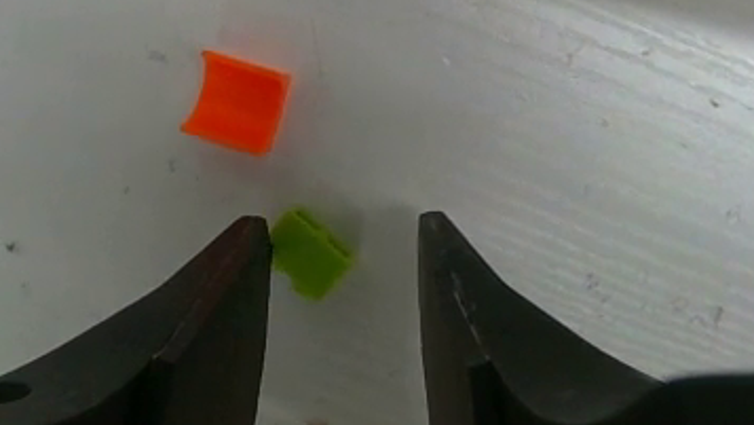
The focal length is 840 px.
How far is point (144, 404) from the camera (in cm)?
7.1
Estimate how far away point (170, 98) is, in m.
0.163
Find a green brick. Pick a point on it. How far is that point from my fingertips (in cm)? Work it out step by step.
Where the fingertips would meet: pixel (342, 233), depth ≈ 14.9 cm
Green brick: pixel (309, 248), depth ≈ 15.9 cm
Ahead = object depth - fingertip depth = 15.9 - 14.9 = 1.0 cm
Right of the fingertips ≈ -0.7 cm
Down from the fingertips ≈ 0.4 cm
Total distance = √(ahead² + right² + down²) = √(1.0² + (-0.7)² + 0.4²) = 1.3 cm
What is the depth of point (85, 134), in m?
0.165
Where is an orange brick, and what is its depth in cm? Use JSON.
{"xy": [237, 100], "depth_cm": 15.7}
